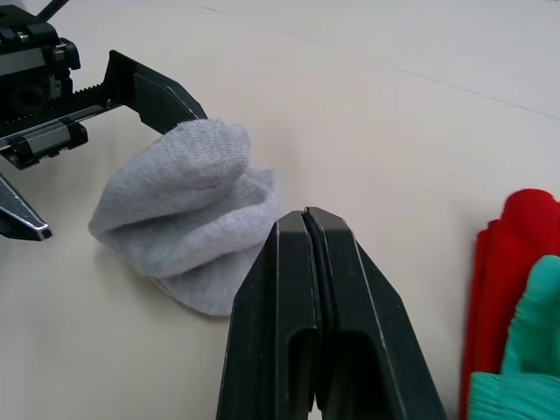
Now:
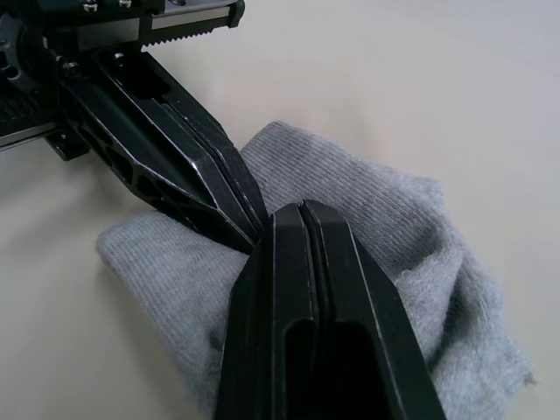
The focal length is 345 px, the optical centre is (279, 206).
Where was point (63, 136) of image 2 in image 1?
moved
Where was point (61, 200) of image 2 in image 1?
[77, 230]
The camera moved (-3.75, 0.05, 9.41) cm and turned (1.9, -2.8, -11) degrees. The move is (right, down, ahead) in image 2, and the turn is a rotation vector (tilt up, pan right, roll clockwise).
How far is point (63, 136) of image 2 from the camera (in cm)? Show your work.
Match in image 1: it moved, so can't triangulate
Estimated depth ≈ 11.2 cm
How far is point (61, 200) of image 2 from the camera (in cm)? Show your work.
Match in image 1: (77, 230)
Lens distortion: small
Corrected for the turn = (77, 230) rotated by (-1.9, 2.8, 11) degrees = (97, 204)
Disparity in x = 97 − 61 = 36 px
Pixels from centre = 97 − 279 = -182 px
Depth = (focal length × move right − pixels from centre × move ahead) / disparity = (345 × (-3.75) − (-182) × 9.41) / 36 = (-1293.75 − (-1712.62)) / 36 = 418.87 / 36 = 11.6 cm
